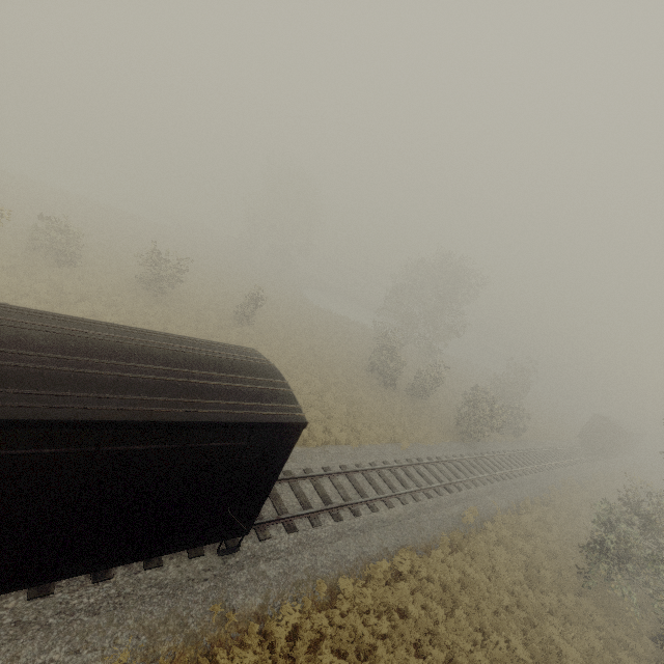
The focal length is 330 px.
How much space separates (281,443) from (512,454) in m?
26.4

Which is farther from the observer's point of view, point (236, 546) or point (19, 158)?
point (19, 158)

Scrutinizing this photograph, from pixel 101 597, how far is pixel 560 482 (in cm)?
3198

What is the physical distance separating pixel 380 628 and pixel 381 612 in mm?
786

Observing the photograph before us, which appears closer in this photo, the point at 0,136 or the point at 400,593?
the point at 400,593

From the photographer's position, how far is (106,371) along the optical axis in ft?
18.8

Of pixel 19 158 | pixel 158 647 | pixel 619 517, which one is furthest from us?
pixel 19 158

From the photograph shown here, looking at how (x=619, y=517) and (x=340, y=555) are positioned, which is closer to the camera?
(x=340, y=555)

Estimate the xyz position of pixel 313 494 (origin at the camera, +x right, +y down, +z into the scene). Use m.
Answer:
(-0.70, 6.22, 12.73)

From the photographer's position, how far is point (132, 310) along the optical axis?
20375mm

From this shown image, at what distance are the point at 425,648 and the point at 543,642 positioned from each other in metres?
5.71

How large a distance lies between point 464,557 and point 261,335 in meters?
18.8

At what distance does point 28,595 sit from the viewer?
6508 millimetres

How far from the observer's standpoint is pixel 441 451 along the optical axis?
2189cm

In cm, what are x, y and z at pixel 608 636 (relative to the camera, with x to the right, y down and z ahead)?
(1140, 1255, 1369)

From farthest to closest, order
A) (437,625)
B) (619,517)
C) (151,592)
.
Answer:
(619,517) > (437,625) > (151,592)

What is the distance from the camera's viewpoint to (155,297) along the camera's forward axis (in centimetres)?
2395

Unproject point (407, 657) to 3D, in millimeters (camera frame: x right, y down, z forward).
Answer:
(2073, 8963, 9148)

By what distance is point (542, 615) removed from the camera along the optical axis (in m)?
12.6

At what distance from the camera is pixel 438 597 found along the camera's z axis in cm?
1147

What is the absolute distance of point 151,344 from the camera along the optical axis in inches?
284
